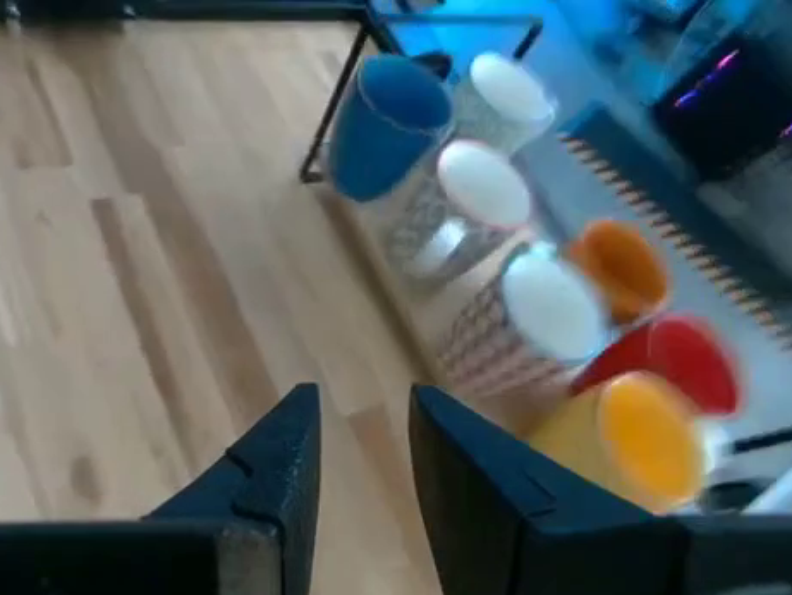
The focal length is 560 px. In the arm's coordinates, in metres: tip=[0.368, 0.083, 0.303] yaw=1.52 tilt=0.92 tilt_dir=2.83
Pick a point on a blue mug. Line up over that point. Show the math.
Blue mug: pixel (368, 169)
Going straight down, the gripper lands at: (183, 562)
Error right in the picture ≈ 0.103 m
Error up in the picture ≈ 0.292 m
Picture right, in the arm's axes = (cos(yaw), sin(yaw)) = (cos(1.52), sin(1.52)) = (0.051, 0.999)
Picture up, in the arm's axes = (-sin(yaw), cos(yaw)) = (-0.999, 0.051)
Move = error right × picture right + error up × picture up = 0.103 × (0.051, 0.999) + 0.292 × (-0.999, 0.051) = (-0.286, 0.118) m
New position = tip + move = (0.368, 0.083) + (-0.286, 0.118) = (0.082, 0.201) m
Length of the move = √((-0.286)² + 0.118²) = 0.309 m
Already lined up (within 0.02 m)? 0.309 ≥ 0.02, so no
